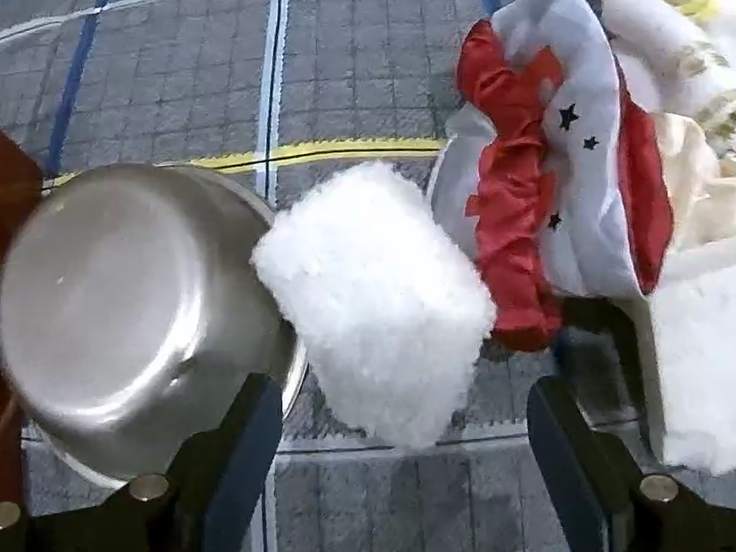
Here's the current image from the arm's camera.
[INFO] the white fluffy cloth at (x=378, y=311) breadth: 5.2 centimetres
[INFO] depth of the white fluffy cloth at (x=378, y=311): 13.1 centimetres
